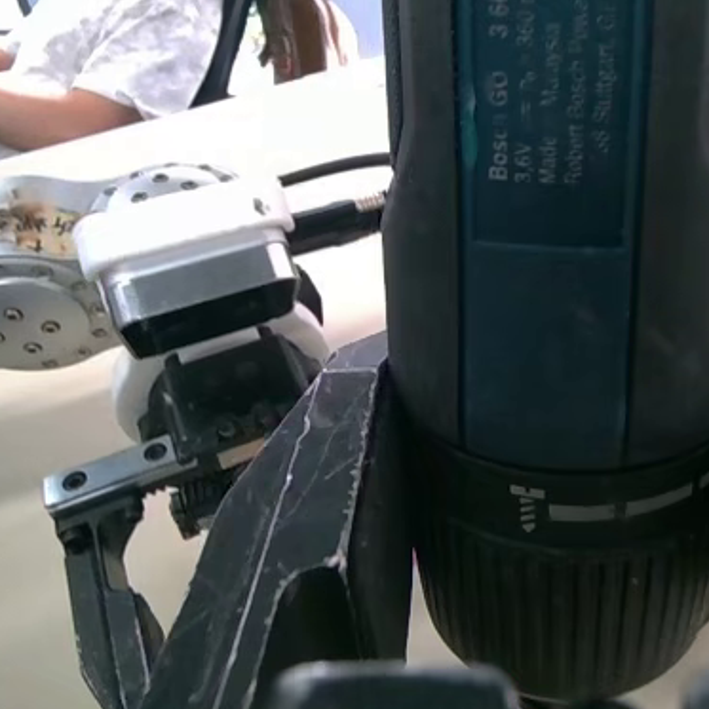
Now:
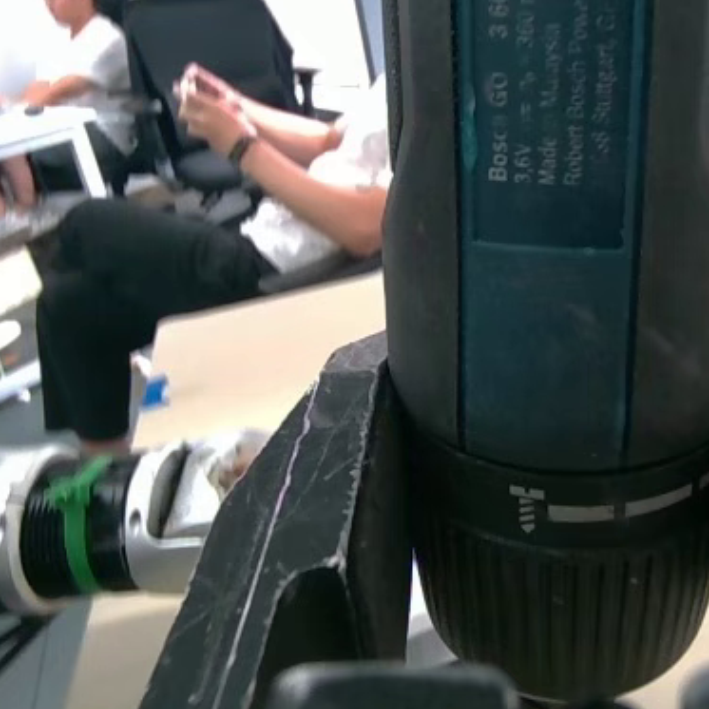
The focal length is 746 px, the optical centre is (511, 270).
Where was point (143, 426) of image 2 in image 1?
out of view
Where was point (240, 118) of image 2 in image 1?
out of view
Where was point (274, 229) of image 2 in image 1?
out of view
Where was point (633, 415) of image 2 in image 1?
on the gripper
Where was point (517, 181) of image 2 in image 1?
moved
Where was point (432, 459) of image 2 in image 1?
on the gripper
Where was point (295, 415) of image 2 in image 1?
on the gripper
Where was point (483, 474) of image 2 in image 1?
on the gripper
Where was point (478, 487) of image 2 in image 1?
on the gripper
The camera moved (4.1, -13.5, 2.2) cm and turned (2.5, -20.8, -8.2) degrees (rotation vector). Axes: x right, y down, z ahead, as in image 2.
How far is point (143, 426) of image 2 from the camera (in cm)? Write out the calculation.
In image 1: out of view, so can't triangulate
Depth ≈ 52.1 cm
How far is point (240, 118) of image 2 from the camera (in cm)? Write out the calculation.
In image 1: out of view, so can't triangulate
Depth ≈ 123.4 cm
